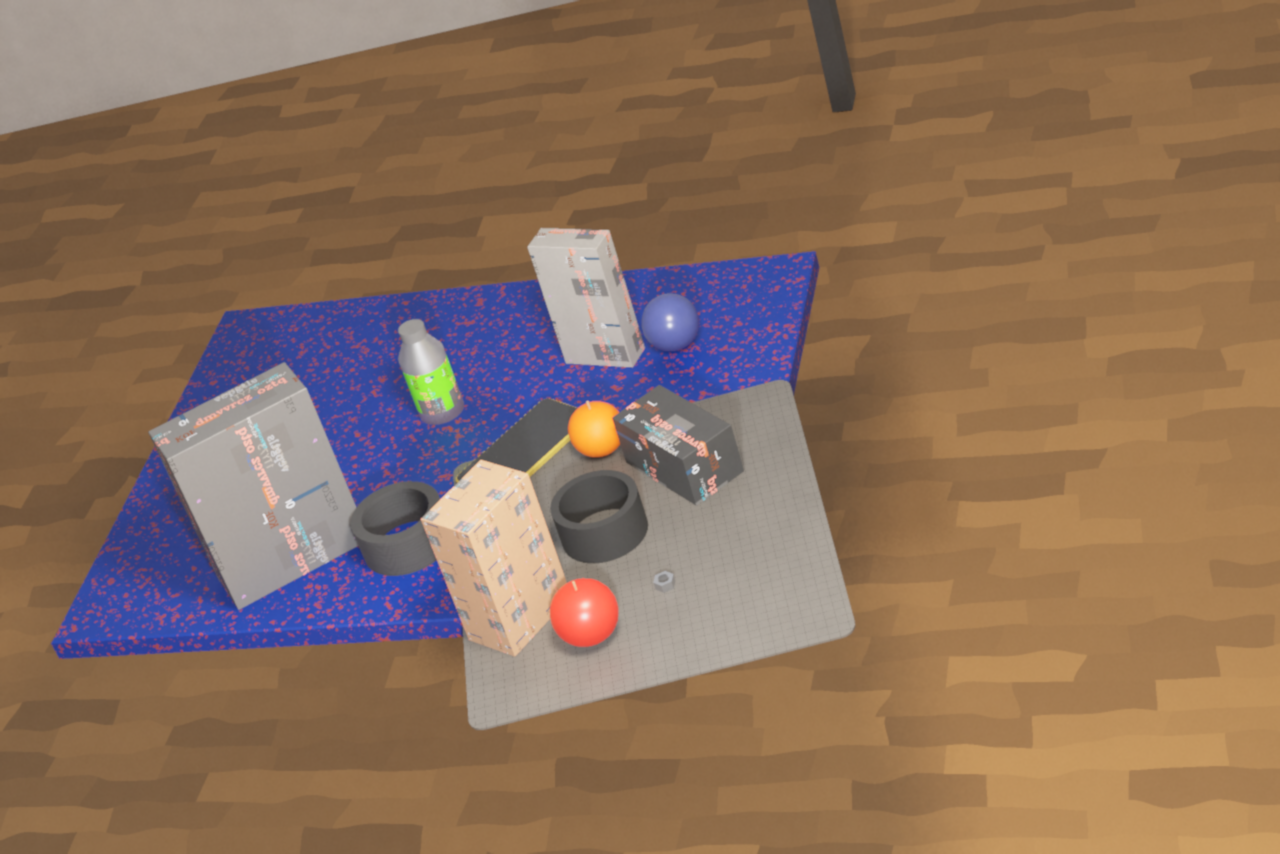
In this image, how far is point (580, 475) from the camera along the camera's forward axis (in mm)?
2448

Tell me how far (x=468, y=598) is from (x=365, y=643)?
1088 mm

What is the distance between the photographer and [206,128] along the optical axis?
4777 mm

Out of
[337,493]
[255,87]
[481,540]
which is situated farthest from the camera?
[255,87]

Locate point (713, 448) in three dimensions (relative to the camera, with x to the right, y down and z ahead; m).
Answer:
(0.077, 0.023, 2.420)

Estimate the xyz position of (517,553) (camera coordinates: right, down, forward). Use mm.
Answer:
(-122, 126, 2287)

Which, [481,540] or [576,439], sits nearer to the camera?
[481,540]

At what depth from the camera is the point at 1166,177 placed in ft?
12.42

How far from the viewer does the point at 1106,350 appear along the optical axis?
11.374ft

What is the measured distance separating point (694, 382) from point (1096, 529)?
31.94 inches

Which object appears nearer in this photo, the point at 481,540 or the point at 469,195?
the point at 481,540

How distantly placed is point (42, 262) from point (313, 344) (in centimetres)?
180.5

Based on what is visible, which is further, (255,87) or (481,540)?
(255,87)

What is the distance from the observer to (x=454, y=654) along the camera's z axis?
3288 mm

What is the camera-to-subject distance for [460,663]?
3270 mm

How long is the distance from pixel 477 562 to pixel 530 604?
10.2 cm

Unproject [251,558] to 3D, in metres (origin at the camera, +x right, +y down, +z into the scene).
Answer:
(-0.417, 0.141, 2.470)

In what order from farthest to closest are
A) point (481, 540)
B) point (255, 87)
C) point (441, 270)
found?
point (255, 87)
point (441, 270)
point (481, 540)

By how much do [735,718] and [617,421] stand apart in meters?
0.71

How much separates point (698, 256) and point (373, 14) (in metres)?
1.25

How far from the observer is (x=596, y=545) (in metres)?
2.39

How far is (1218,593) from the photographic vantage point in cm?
301.1

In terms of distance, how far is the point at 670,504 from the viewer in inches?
96.44
